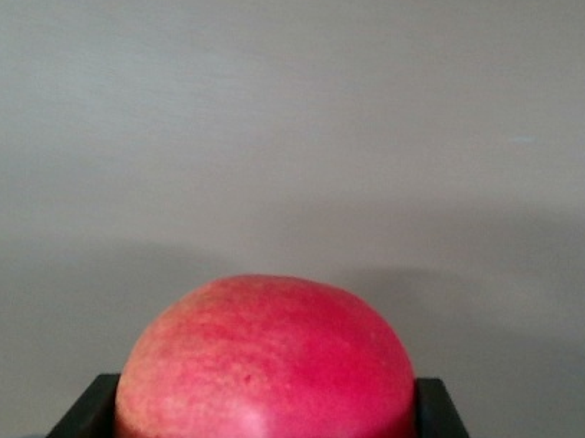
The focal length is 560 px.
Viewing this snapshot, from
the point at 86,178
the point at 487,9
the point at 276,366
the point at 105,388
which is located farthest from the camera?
the point at 86,178

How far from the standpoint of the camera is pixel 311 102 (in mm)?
244

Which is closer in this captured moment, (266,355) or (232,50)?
(266,355)

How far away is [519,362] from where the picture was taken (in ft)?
0.810

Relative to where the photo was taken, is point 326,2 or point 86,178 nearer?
point 326,2

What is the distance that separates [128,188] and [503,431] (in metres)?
0.203

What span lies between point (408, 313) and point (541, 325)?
0.191 ft

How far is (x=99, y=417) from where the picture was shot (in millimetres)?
137

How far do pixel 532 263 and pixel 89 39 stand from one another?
222 mm

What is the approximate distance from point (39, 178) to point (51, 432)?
0.542ft

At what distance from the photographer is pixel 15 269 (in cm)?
26.8

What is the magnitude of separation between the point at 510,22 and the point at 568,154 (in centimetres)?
6.2

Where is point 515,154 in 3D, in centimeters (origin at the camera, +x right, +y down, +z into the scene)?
(9.7, -2.8, 23.7)

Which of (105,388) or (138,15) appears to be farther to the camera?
(138,15)

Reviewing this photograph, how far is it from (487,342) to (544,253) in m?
0.047

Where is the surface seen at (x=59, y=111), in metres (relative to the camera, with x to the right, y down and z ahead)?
(-0.107, -0.050, 0.257)

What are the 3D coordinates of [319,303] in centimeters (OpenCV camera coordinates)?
(0.7, 2.1, 13.7)

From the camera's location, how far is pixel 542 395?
0.247 metres

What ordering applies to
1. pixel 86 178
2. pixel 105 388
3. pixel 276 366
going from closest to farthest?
pixel 276 366 → pixel 105 388 → pixel 86 178

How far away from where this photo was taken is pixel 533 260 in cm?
24.1

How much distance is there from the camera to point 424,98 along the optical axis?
0.782 feet

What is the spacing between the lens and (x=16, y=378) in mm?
274

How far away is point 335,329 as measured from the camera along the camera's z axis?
13.2 cm
